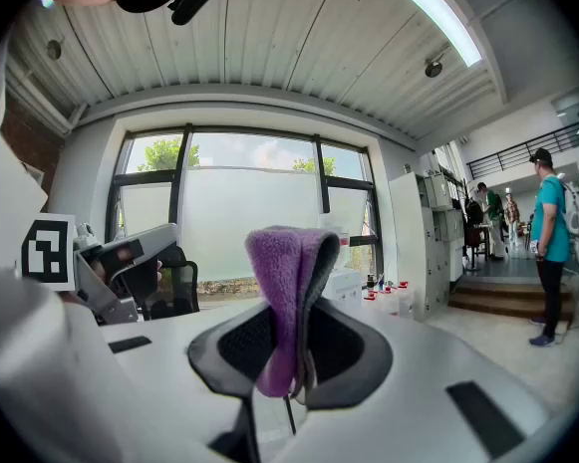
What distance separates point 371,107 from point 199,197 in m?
2.54

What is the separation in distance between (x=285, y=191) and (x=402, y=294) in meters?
1.86

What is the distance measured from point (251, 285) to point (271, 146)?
1716 millimetres

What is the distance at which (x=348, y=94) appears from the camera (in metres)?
1.40

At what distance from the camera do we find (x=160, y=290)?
985mm

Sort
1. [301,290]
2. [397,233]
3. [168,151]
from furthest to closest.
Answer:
[397,233]
[168,151]
[301,290]

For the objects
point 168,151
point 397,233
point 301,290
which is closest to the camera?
point 301,290

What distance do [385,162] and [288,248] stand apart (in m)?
2.50

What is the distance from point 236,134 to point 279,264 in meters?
2.12

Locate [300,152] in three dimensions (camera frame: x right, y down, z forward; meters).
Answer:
(0.147, -1.061, 1.879)

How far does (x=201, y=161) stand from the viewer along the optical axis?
1.53 meters

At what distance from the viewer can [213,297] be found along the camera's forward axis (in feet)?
4.92

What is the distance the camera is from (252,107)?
1.39 meters

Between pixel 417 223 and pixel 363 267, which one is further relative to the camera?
pixel 363 267

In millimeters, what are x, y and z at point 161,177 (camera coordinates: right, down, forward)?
(-1454, -598, 1353)

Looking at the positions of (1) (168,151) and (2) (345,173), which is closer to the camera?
(1) (168,151)

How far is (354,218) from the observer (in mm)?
2025

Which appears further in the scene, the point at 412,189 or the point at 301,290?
the point at 412,189

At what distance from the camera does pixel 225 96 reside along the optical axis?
1222 millimetres

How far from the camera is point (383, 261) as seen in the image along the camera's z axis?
2.00 metres

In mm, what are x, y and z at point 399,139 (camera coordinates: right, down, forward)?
(1878, -1553, 1975)

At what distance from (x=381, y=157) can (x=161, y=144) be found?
301.7 centimetres

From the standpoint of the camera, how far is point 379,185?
199.0 centimetres
